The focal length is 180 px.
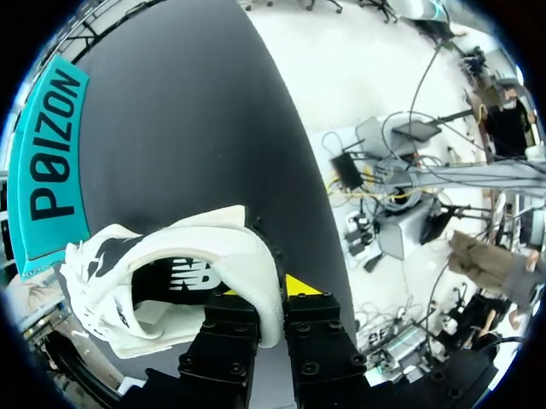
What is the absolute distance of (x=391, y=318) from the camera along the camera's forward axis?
115.3cm

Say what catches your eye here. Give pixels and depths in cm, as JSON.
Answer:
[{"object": "shoe", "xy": [214, 247], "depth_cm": 9.1}]

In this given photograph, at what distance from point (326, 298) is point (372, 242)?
1.01 meters

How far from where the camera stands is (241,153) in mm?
211

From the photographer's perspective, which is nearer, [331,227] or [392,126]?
[331,227]

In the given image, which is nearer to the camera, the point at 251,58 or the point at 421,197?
the point at 251,58

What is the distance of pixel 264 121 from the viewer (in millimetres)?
211

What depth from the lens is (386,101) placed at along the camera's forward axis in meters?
1.04

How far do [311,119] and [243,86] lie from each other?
89.8cm

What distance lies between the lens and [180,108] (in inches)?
7.76

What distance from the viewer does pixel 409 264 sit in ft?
3.69

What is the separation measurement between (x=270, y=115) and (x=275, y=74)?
0.241 ft

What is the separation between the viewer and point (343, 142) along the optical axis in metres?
0.89

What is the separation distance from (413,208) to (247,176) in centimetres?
100.0

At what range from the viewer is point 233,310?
75 mm

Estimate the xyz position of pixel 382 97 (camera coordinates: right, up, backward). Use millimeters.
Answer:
(869, 890, -1035)

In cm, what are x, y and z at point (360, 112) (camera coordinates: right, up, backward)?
(60.2, 66.7, -101.4)

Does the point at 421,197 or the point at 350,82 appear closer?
the point at 421,197
